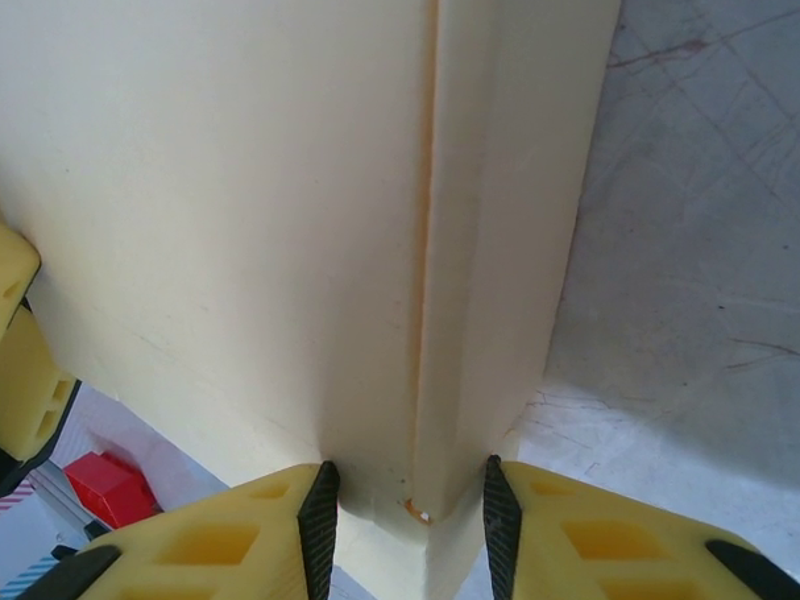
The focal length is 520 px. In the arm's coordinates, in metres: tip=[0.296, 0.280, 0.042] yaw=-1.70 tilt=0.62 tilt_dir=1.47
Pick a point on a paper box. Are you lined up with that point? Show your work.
Paper box: at (486, 240)
Spot straight below the gripper: (409, 488)
Error right in the image: about 0.012 m
Error up in the image: about 0.050 m
Image right, in the arm's axes = (cos(yaw), sin(yaw)) = (cos(-1.70), sin(-1.70)) = (-0.129, -0.992)
Image up, in the arm's axes = (-sin(yaw), cos(yaw)) = (0.992, -0.129)
Move = error right * image right + error up * image up = 0.012 * (-0.129, -0.992) + 0.050 * (0.992, -0.129) = (0.048, -0.018) m
New position = tip + move = (0.296, 0.280) + (0.048, -0.018) = (0.344, 0.262) m
Distance to move = sqrt(0.048^2 + (-0.018)^2) = 0.051 m
Lined up (within 0.02 m)? 0.051 >= 0.02, so no
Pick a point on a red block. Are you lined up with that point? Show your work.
Red block: at (107, 487)
Spot straight below the gripper: (409, 488)
Error right in the image: about -0.230 m
Error up in the image: about -0.162 m
Image right, in the arm's axes = (cos(yaw), sin(yaw)) = (cos(-1.70), sin(-1.70)) = (-0.129, -0.992)
Image up, in the arm's axes = (-sin(yaw), cos(yaw)) = (0.992, -0.129)
Move = error right * image right + error up * image up = -0.230 * (-0.129, -0.992) + (-0.162) * (0.992, -0.129) = (-0.131, 0.249) m
New position = tip + move = (0.296, 0.280) + (-0.131, 0.249) = (0.165, 0.529) m
Distance to move = sqrt((-0.131)^2 + 0.249^2) = 0.281 m
Lined up (within 0.02 m)? 0.281 >= 0.02, so no
